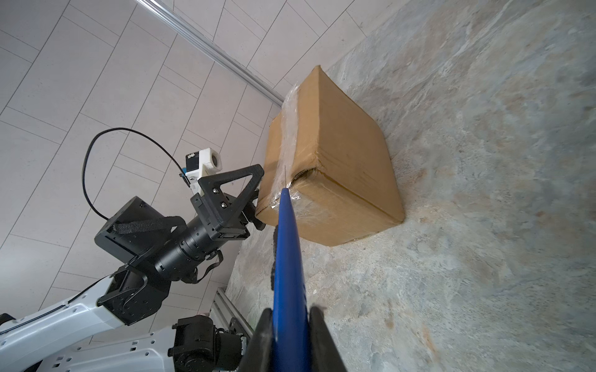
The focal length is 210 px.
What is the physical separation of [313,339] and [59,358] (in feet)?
1.609

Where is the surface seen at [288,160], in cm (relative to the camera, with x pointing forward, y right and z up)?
(25.1, 0.2, 4.6)

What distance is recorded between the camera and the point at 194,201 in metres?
0.275

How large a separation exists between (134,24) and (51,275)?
0.725m

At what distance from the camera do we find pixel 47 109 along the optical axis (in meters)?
0.560

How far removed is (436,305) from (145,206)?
36.4cm

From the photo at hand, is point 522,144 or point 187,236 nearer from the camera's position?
point 522,144

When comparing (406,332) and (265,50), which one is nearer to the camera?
(406,332)

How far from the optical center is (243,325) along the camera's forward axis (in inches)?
20.29

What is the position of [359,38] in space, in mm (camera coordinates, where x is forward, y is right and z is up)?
(565, 196, 412)

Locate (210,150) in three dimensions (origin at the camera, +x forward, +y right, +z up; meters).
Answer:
(0.324, -0.119, 0.073)

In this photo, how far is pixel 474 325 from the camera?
0.189 metres

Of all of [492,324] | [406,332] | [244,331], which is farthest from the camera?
[244,331]

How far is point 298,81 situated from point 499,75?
2.064 feet

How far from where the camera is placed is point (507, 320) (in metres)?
0.174

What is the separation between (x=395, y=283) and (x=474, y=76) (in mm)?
269

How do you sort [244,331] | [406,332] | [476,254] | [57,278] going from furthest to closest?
[57,278], [244,331], [406,332], [476,254]

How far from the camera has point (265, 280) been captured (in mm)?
508

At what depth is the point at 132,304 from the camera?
0.943 ft

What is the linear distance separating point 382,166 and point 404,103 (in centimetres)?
13.6

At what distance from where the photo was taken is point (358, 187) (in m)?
0.232

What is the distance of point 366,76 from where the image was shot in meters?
0.464

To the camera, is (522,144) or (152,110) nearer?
(522,144)
